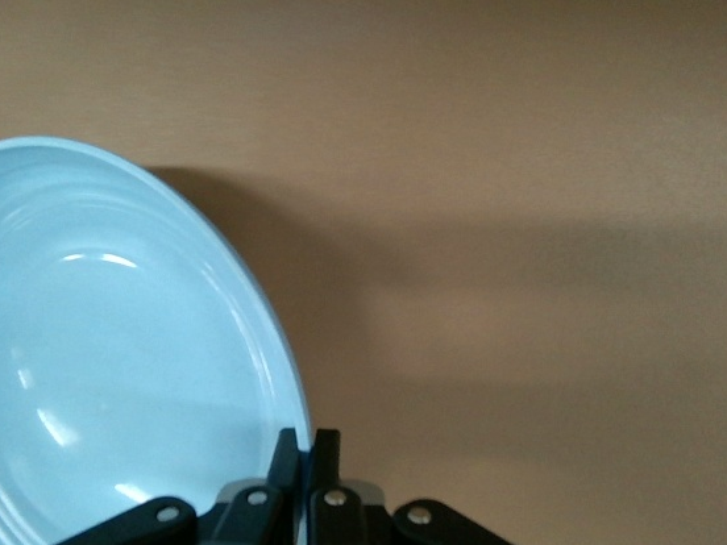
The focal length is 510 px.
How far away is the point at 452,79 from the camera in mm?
205

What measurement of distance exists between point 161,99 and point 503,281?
0.527ft

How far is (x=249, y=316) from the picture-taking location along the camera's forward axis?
14.9 centimetres

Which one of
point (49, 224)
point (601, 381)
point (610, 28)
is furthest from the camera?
point (601, 381)

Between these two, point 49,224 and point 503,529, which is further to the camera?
point 503,529

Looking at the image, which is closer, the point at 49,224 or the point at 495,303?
the point at 49,224

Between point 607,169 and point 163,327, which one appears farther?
point 607,169

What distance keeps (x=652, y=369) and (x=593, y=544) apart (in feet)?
0.285

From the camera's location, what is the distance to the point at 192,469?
163 millimetres

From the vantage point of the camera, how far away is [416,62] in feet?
0.670

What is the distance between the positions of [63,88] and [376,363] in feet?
0.571

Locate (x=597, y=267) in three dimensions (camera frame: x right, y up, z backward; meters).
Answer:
(0.098, 0.002, -0.217)

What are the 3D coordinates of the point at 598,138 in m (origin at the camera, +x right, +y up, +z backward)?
(0.095, 0.054, -0.209)

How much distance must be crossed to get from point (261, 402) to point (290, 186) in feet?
0.306

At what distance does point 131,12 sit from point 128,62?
0.019 metres

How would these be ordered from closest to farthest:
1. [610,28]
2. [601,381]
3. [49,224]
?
[49,224] < [610,28] < [601,381]

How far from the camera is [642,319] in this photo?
220 millimetres

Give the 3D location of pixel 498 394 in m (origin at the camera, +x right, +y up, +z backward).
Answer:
(0.059, -0.053, -0.224)

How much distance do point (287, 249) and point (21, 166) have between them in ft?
0.329

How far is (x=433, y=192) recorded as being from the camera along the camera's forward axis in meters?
0.211

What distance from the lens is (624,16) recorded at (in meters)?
0.202

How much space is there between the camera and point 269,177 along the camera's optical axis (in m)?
0.209

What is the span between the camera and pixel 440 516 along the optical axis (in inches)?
4.31
